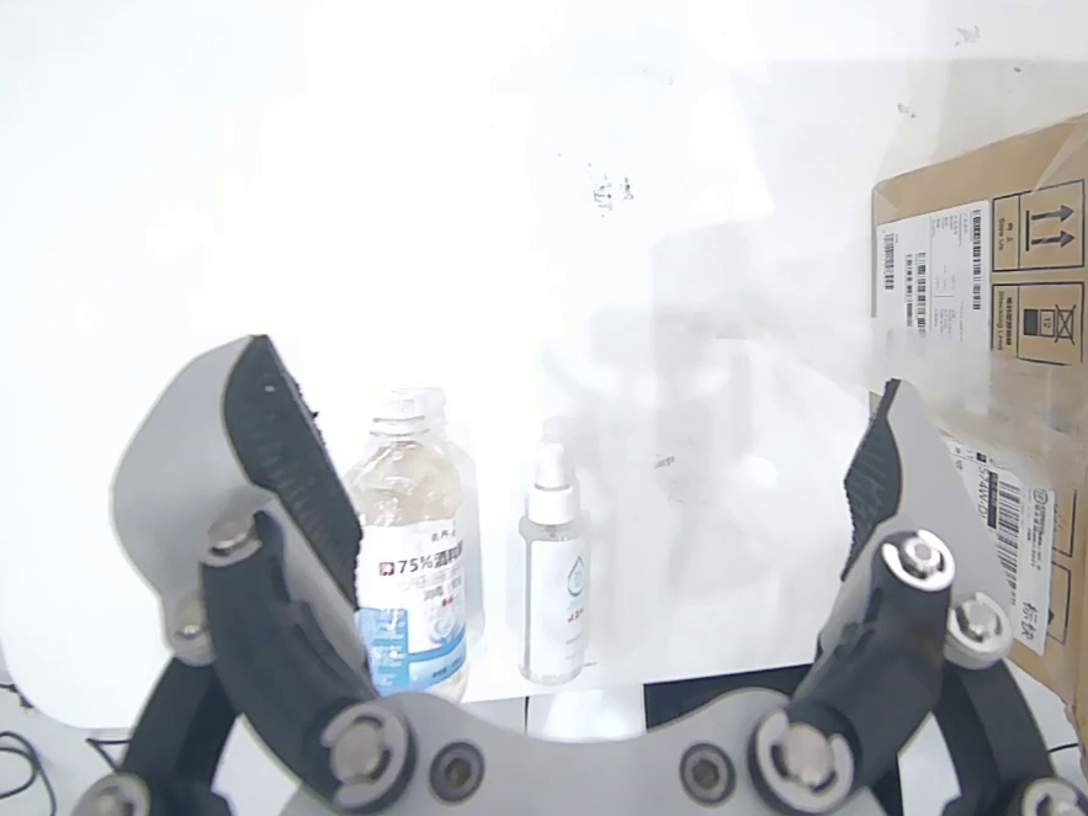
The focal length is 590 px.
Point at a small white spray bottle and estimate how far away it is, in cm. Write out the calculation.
Position in the image: (553, 565)
Endpoints: (551, 422), (558, 685)
Size in pixels = sqrt((558 - 551)**2 + (685 - 422)**2) = 263 px
Actual size ~ 15.3 cm
Depth = focal length * actual size / size in pixels = 590 * 15.3 / 263 = 34.3 cm
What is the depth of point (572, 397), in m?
0.359
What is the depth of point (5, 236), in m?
0.323
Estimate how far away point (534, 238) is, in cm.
34.7
